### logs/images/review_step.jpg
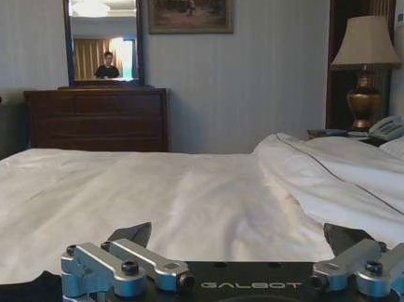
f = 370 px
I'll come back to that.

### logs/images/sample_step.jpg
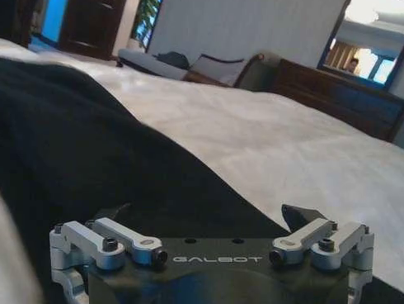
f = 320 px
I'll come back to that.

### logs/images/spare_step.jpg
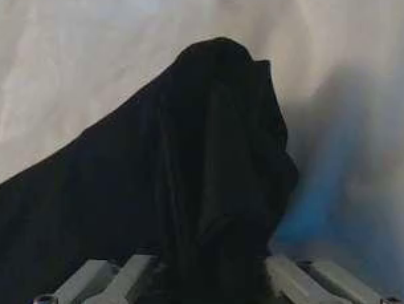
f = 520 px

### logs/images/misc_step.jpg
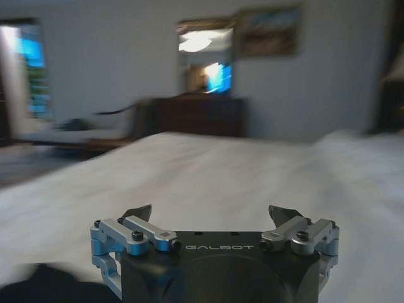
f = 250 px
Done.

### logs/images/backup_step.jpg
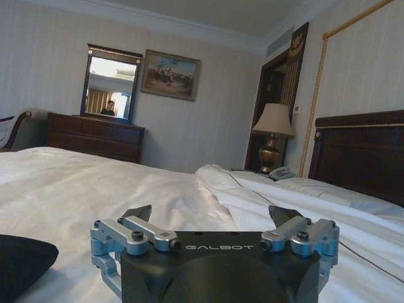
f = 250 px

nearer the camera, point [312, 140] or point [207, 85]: Point [312, 140].
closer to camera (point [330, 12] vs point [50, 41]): Point [330, 12].
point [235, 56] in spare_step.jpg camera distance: 0.20 m.
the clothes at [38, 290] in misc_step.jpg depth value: 0.35 m.
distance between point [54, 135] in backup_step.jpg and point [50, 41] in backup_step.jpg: 1.38 m.
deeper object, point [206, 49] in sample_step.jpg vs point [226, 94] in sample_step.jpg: Point [206, 49] in sample_step.jpg.
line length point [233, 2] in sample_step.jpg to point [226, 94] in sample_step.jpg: 3.22 m.
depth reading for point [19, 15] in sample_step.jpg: 2.79 m.
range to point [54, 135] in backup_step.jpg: 2.97 m.
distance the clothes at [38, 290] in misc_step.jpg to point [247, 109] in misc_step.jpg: 3.30 m.
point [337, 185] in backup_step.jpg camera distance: 1.79 m.
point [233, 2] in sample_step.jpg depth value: 3.81 m.
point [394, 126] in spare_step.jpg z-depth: 0.20 m.
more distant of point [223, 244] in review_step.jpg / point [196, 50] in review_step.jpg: Point [196, 50] in review_step.jpg.
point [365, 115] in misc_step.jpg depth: 3.11 m.
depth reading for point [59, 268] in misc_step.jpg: 0.40 m.
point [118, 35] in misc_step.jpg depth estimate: 3.58 m.
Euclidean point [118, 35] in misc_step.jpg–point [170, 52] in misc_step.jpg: 0.84 m.
